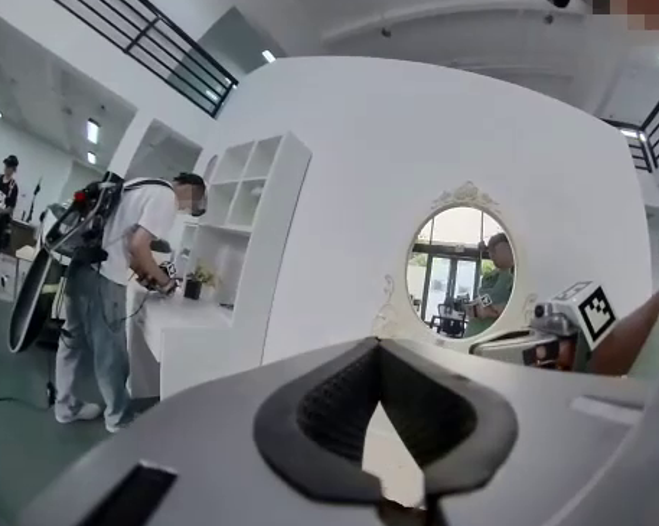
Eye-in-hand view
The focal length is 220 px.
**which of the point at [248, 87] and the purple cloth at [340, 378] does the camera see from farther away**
Purple cloth not found.

**Locate a white counter with one point.**
[195, 339]

**what is distance of the point at [281, 176] to the camera**
1247 millimeters.

